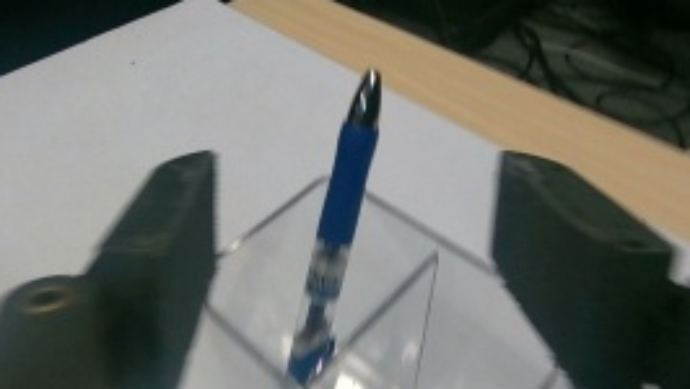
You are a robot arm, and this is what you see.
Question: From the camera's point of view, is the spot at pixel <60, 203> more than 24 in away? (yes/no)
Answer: No

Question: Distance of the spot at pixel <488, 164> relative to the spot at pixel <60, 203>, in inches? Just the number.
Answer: 9.7

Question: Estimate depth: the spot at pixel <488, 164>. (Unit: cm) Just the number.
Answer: 33.1

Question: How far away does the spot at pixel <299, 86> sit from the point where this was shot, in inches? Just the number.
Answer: 15.3

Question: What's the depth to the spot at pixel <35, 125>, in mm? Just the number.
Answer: 359

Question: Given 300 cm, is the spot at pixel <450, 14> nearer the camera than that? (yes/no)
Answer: Yes

